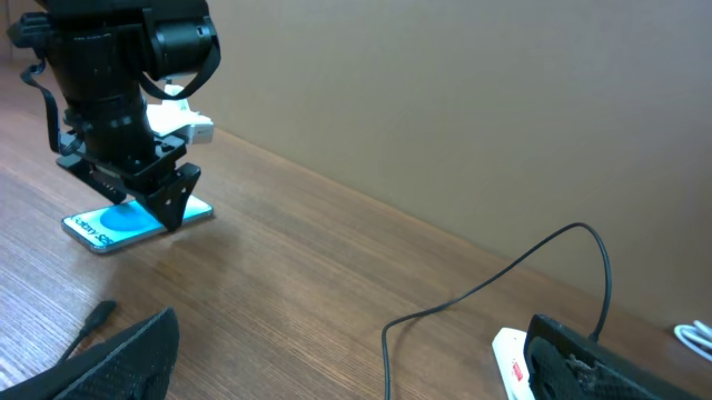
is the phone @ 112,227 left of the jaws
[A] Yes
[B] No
A
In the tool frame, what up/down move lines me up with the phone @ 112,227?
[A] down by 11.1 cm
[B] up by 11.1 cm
A
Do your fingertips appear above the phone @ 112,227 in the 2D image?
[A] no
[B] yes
A
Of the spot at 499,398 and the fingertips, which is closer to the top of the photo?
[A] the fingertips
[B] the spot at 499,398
A
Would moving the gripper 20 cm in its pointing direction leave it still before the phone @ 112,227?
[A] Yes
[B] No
A
